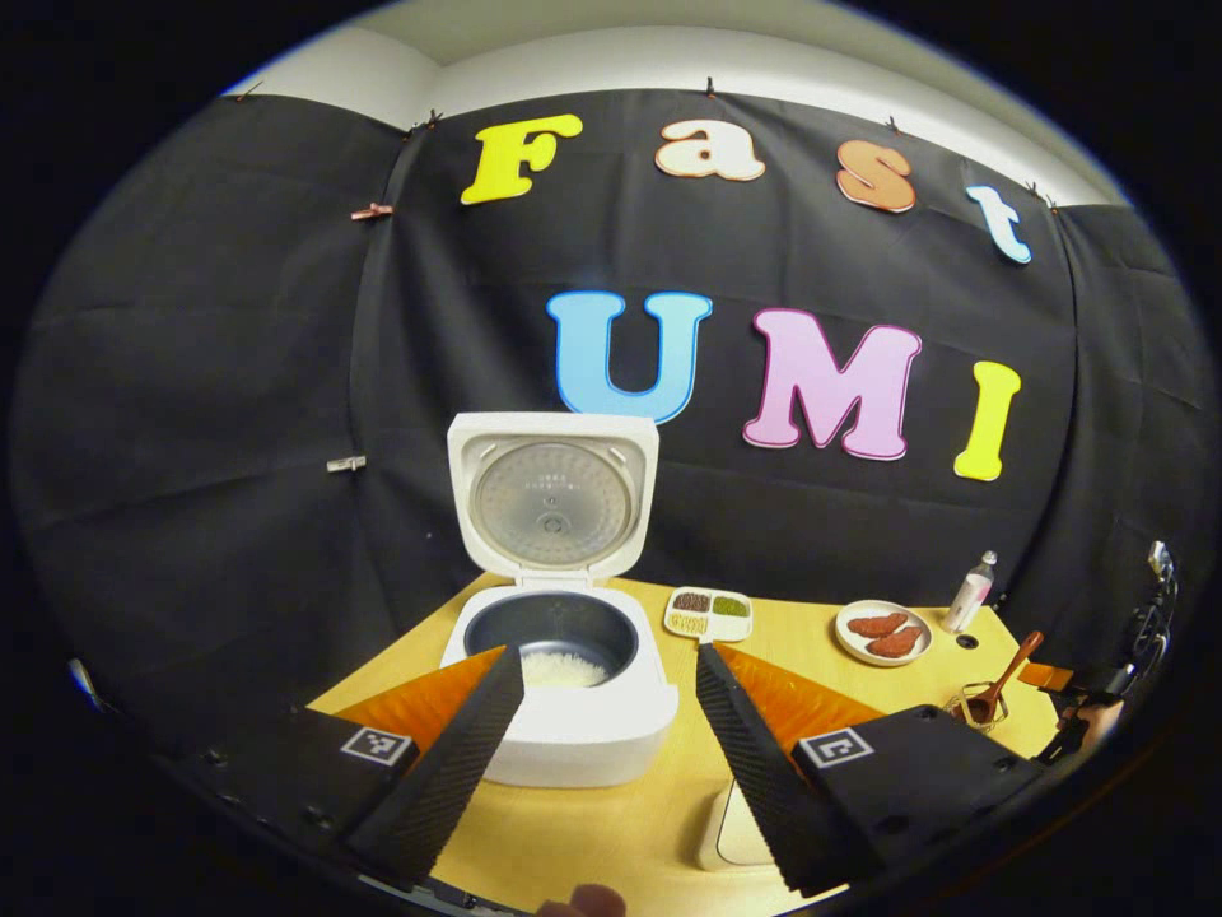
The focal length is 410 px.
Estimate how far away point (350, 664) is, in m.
0.846
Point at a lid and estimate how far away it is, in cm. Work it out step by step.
Position in the image: (549, 469)
Endpoints: (454, 494), (651, 497)
Apparent span = √((651 − 454)² + (497 − 494)²) = 197 px
Real span ≈ 24.0 cm
Depth = focal length × real span ÷ apparent span = 410 × 24.0 ÷ 197 = 49.9 cm
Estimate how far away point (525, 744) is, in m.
0.249
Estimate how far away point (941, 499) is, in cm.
63.2
